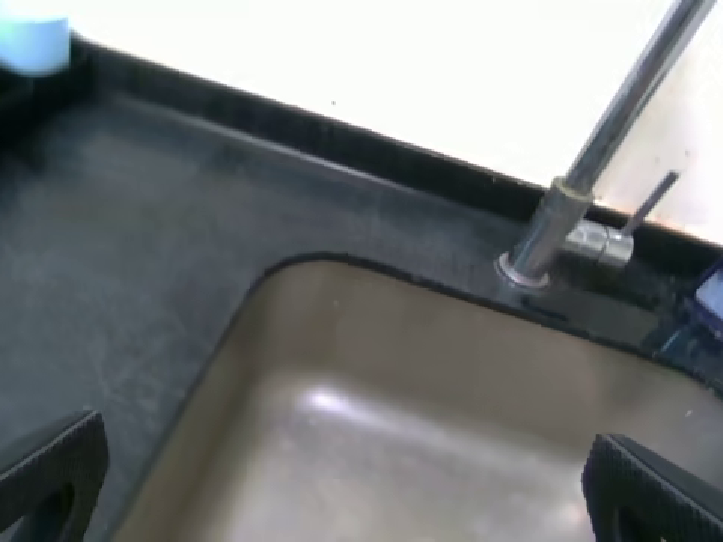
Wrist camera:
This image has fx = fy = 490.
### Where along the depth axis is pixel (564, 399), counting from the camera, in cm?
37.5

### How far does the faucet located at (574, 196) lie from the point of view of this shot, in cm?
37.4

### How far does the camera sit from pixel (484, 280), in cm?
40.7

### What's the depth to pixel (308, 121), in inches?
18.5

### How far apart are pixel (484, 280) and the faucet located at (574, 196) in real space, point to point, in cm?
9.4

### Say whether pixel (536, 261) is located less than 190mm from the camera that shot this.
No.

